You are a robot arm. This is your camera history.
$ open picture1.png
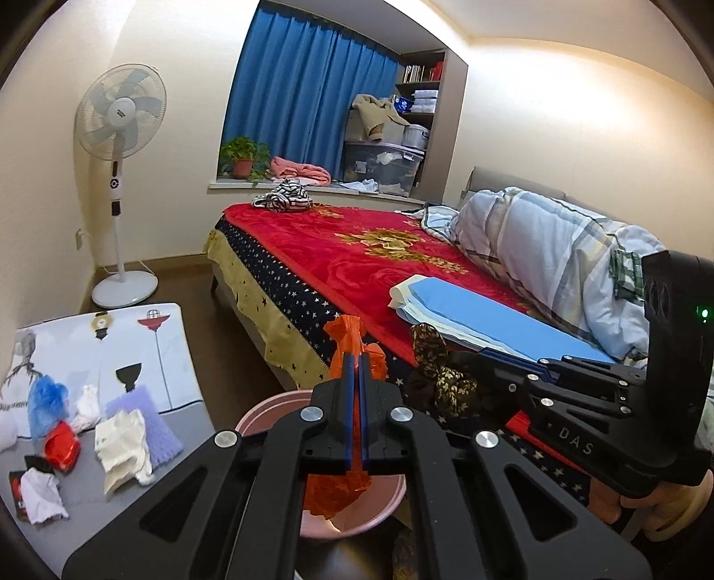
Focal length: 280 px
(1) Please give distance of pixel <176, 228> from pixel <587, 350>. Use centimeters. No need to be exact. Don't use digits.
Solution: one hundred seventy-nine centimetres
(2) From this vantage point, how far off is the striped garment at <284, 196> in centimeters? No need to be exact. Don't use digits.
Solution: ninety-five centimetres
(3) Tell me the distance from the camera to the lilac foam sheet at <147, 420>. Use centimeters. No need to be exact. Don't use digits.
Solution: twenty-seven centimetres
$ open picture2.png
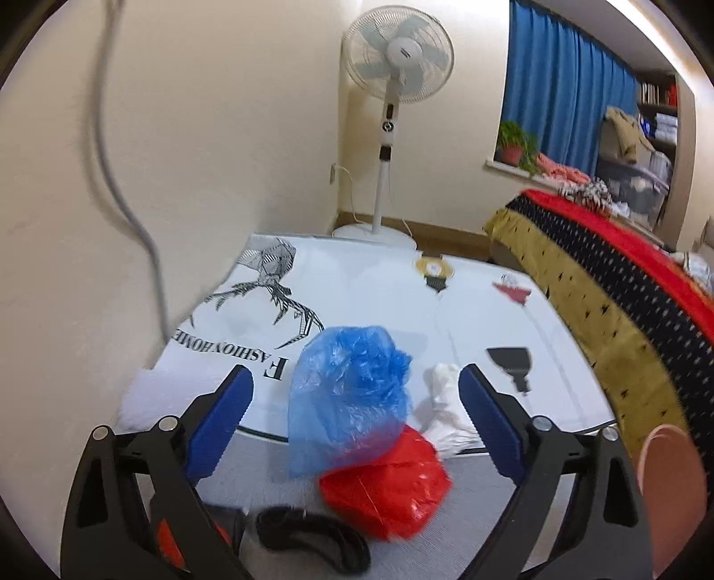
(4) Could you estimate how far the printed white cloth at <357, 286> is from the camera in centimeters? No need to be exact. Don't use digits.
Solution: thirty-five centimetres
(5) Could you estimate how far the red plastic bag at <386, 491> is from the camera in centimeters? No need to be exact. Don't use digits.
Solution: thirteen centimetres
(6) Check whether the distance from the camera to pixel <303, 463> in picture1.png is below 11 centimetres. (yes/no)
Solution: yes
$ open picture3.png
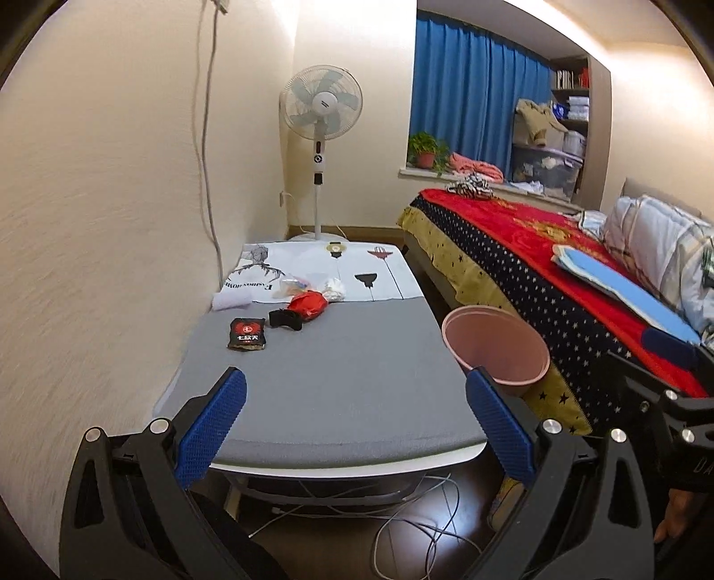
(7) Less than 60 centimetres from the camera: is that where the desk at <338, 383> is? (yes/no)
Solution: yes
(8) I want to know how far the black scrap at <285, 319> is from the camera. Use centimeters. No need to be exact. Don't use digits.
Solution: fifty centimetres
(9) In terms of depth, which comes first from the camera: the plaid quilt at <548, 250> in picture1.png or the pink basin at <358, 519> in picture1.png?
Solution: the pink basin
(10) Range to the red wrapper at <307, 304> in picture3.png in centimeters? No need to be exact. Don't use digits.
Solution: fifty-three centimetres
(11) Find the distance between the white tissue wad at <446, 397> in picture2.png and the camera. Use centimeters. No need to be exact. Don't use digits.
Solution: nineteen centimetres
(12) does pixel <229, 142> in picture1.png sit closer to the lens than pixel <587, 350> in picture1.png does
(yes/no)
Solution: no
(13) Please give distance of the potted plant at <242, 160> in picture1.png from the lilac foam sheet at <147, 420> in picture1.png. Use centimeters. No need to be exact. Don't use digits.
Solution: one hundred seventy-one centimetres
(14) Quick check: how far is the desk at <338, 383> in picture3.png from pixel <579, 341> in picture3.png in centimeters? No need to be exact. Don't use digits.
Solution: forty-five centimetres
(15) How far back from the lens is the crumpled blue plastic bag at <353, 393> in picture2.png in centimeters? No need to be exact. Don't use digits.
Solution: sixteen centimetres
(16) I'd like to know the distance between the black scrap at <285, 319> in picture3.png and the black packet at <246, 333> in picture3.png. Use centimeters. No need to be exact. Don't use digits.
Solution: eight centimetres
